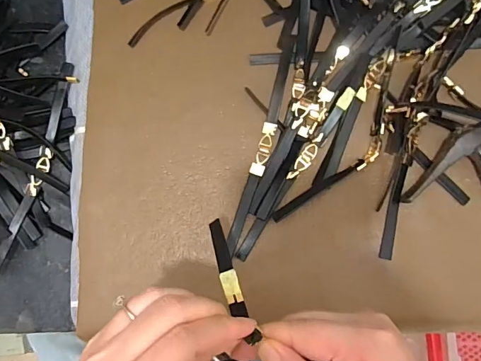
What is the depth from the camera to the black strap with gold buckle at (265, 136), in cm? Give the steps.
Opposite edges: (293, 35), (231, 254)
True size across the view ≈ 20.7 cm
Apparent size = √((293 − 231)² + (254 − 35)²) = 228 px
Focal length ≈ 400 px
Depth = focal length × true size ÷ apparent size = 400 × 20.7 ÷ 228 = 36.3 cm
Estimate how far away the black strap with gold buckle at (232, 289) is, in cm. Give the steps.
Opposite edges: (209, 223), (253, 345)
True size across the view ≈ 8.4 cm
Apparent size = √((253 − 209)² + (345 − 223)²) = 130 px
Depth = focal length × true size ÷ apparent size = 400 × 8.4 ÷ 130 = 25.8 cm
